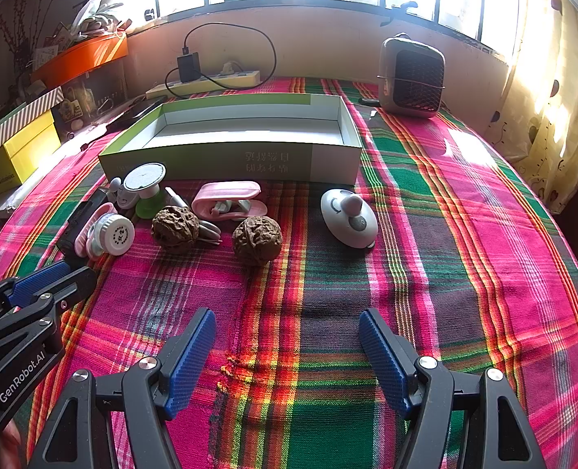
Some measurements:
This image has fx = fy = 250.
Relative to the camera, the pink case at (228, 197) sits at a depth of 15.4 cm.
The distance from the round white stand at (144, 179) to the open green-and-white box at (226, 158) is 6.7 cm.
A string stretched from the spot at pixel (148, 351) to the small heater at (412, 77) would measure 44.5 cm.
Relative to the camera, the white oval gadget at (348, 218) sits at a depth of 14.6 cm.
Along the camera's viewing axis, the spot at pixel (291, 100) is 28.4 cm out.
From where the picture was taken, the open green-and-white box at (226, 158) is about 19.3 cm away.
